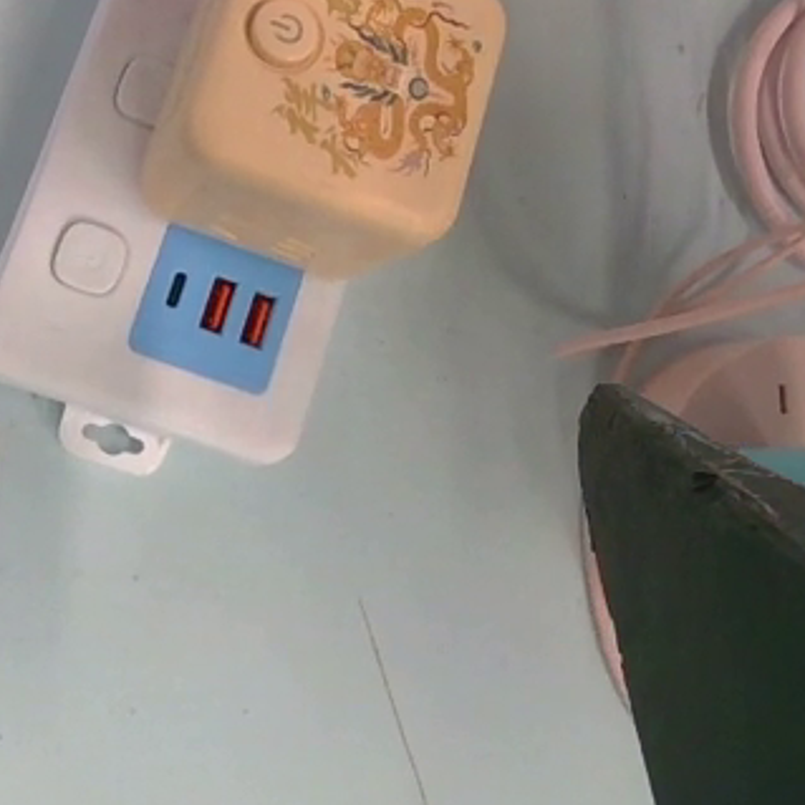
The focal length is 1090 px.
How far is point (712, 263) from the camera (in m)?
0.321
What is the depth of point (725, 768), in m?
0.101
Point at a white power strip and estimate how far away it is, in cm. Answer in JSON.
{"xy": [76, 266], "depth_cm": 24.3}
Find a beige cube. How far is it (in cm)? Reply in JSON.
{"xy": [344, 51], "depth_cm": 20.4}
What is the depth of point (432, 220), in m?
0.206
